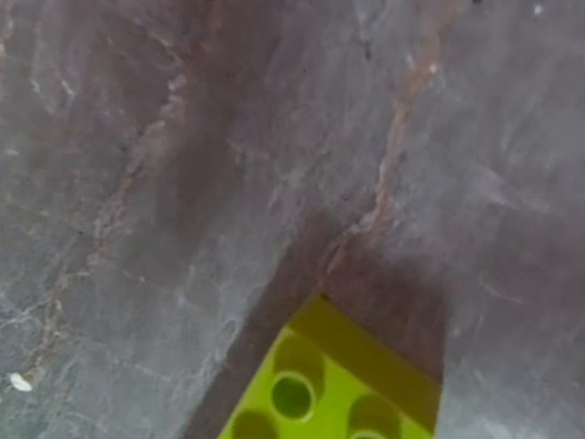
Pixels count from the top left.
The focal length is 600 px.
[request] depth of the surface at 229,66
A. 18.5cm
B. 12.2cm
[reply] B. 12.2cm
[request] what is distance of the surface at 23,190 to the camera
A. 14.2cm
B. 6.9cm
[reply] A. 14.2cm
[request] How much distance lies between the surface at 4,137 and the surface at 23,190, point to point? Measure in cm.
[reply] 1.2cm.
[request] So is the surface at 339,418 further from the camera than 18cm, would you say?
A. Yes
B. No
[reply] B. No
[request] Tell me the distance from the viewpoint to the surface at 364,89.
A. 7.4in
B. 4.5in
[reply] B. 4.5in
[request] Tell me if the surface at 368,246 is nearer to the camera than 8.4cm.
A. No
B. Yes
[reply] A. No
